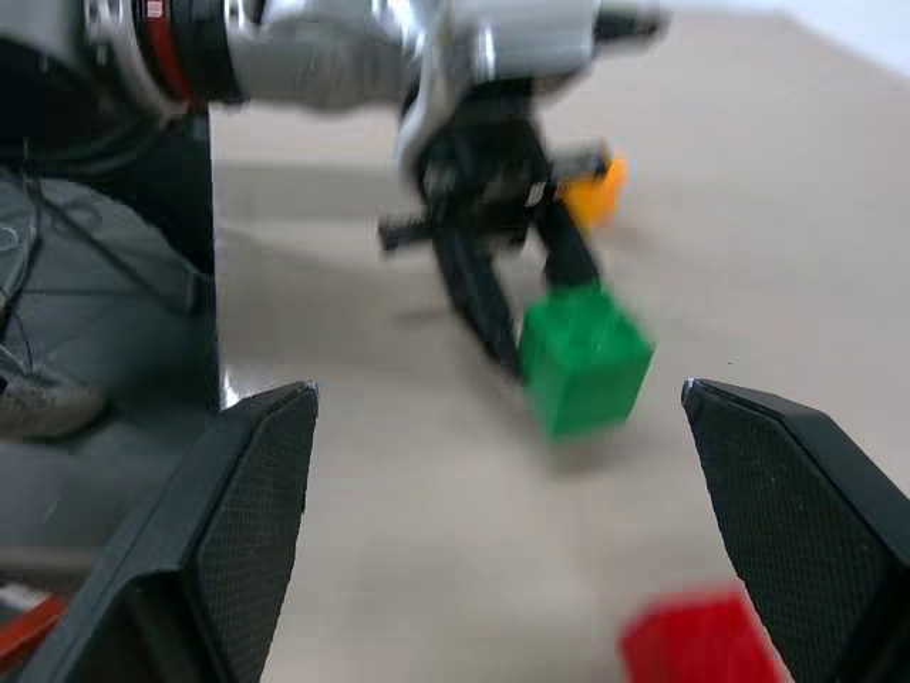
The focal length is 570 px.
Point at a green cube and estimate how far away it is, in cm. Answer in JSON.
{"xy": [583, 357], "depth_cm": 19.3}
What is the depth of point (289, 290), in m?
0.30
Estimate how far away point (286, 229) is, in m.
0.33
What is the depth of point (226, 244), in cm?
32.1
